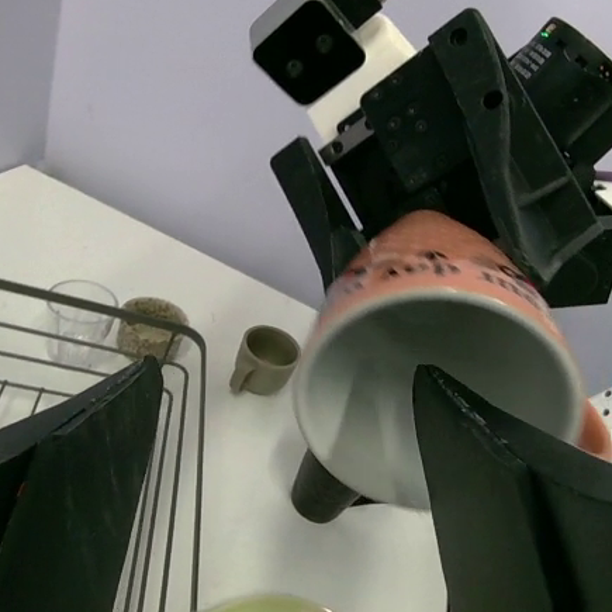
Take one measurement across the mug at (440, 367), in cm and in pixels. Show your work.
Real span ≈ 6.5 cm
Edges: (303, 432), (550, 316)
Apparent span = sqrt((550 - 303)^2 + (432 - 316)^2) = 273 px
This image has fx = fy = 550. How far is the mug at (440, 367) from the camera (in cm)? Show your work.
Depth = focal length * real span / apparent span = 550 * 6.5 / 273 = 13.1 cm
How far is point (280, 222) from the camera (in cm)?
78.2
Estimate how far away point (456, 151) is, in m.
0.234
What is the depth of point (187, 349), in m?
0.619
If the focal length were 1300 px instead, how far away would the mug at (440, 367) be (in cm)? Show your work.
Depth = focal length * real span / apparent span = 1300 * 6.5 / 273 = 31.0 cm
